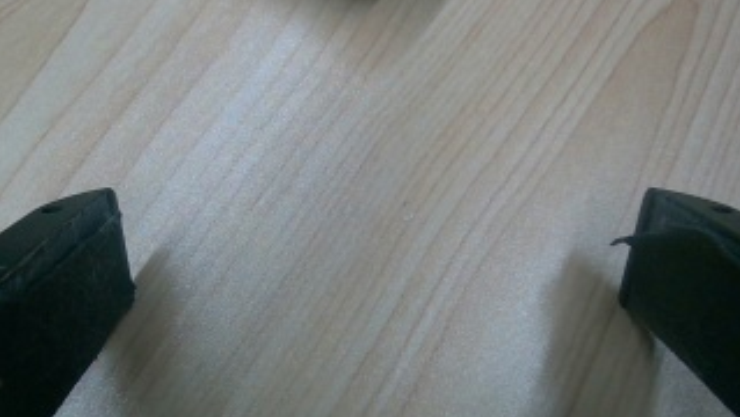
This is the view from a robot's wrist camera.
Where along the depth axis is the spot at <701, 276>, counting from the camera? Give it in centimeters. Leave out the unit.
7.2
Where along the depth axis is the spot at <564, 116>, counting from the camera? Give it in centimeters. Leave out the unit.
11.6
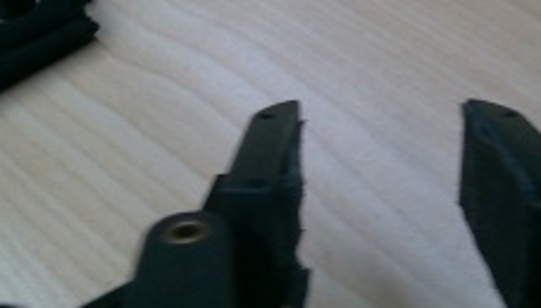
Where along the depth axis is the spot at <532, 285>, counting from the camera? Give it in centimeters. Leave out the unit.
7.1
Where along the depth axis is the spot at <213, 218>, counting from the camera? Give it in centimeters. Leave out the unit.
7.2
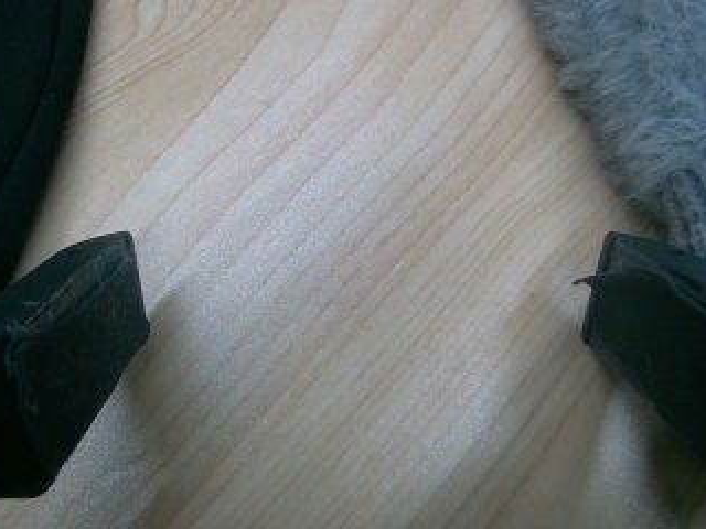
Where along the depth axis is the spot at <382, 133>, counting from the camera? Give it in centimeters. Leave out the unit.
11.7
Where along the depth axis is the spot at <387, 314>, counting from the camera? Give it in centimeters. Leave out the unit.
10.0
